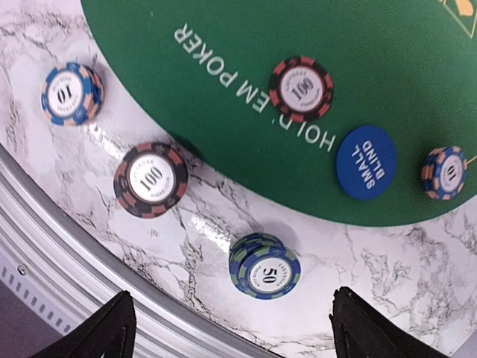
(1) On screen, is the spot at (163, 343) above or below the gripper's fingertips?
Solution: In the photo, the spot at (163, 343) is below the gripper's fingertips.
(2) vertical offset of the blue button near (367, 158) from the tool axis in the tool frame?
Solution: The TCP, moving up or down in the end effector's frame to center on the blue button near (367, 158), needs to go 1.3 in up.
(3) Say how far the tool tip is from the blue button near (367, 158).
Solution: The fingertips are 4.8 in from the blue button near (367, 158).
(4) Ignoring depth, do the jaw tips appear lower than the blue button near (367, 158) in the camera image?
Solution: Yes.
